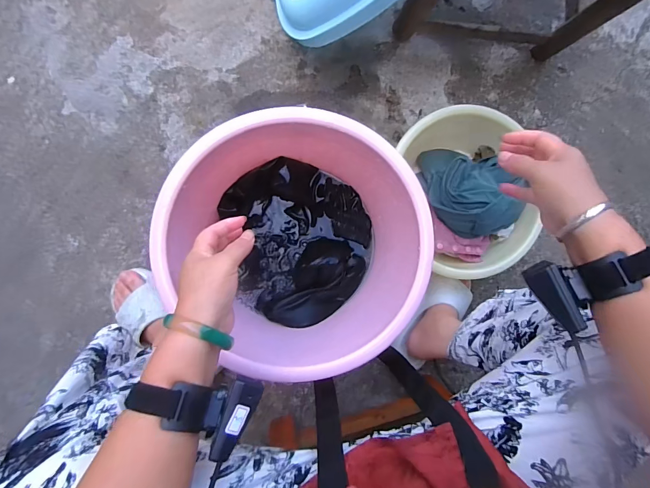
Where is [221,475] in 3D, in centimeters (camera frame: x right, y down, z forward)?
(-10.3, 23.1, 37.3)

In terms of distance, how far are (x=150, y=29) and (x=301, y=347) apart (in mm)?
646

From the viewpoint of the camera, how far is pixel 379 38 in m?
0.746

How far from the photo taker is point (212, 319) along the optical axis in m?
0.325

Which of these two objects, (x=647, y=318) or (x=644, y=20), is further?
(x=644, y=20)

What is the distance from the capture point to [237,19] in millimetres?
718

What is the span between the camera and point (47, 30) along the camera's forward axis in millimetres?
686

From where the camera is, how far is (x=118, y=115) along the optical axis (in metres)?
0.703

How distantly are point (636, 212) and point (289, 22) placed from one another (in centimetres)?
86.2

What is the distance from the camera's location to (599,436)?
0.378 meters

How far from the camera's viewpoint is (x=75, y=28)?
0.692 m

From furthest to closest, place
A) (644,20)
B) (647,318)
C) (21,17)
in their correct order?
1. (644,20)
2. (21,17)
3. (647,318)

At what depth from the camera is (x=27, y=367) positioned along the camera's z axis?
69.3 cm

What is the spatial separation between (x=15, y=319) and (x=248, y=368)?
537mm

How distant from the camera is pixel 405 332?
717 mm

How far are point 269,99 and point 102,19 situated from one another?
1.064 ft

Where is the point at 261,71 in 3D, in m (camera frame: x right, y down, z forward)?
(-0.122, -0.337, 0.728)

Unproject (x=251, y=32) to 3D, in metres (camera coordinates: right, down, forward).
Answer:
(-0.141, -0.408, 0.722)

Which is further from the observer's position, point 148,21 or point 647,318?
point 148,21

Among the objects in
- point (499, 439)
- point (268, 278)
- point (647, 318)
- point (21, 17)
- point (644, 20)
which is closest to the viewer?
point (647, 318)

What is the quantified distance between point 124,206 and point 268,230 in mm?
304

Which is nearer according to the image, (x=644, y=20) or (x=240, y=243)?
(x=240, y=243)

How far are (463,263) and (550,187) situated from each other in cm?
41.4
